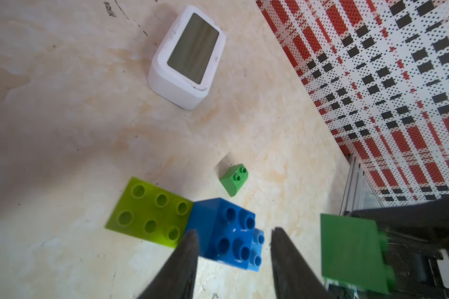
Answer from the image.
**Question:** Viewing this photo the right way up, on which side of the green brick at 150,215 does the blue brick at 223,223 appear: left or right?
**Answer:** right

**Question:** Sweeping the gripper from the image's left edge toward its right edge, which object does it meet first, the blue brick at 223,223 or the green brick at 150,215?
**Answer:** the green brick

**Question:** From the camera's view, is it false that the white clock is to the left of the gripper?
**Answer:** no

